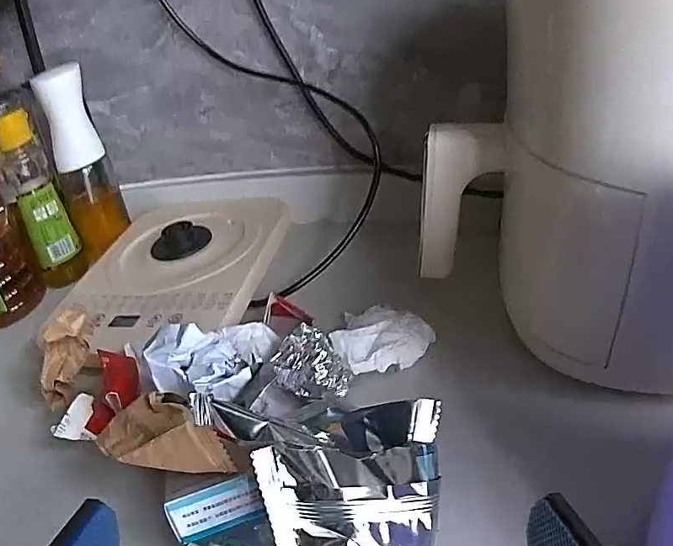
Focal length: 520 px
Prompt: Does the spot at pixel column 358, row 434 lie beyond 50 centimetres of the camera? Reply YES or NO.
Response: NO

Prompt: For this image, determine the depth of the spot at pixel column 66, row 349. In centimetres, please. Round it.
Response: 32 centimetres

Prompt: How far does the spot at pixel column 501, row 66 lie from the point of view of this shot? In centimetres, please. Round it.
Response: 40 centimetres

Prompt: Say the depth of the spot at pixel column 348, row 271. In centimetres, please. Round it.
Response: 43 centimetres

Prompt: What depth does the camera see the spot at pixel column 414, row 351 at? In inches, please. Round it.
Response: 12 inches

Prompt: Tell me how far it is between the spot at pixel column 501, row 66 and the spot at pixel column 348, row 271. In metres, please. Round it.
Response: 0.22 metres

